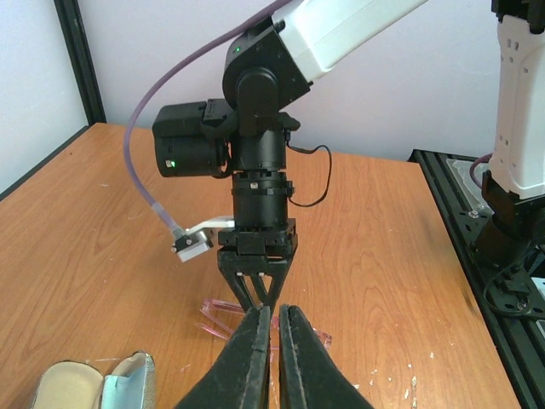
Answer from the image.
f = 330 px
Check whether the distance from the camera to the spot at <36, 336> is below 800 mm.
yes
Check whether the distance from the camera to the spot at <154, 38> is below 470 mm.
no
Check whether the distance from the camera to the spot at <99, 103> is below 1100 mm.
yes
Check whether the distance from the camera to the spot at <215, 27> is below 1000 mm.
yes
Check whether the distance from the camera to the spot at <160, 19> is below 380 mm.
no
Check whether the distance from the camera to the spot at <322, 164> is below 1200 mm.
yes
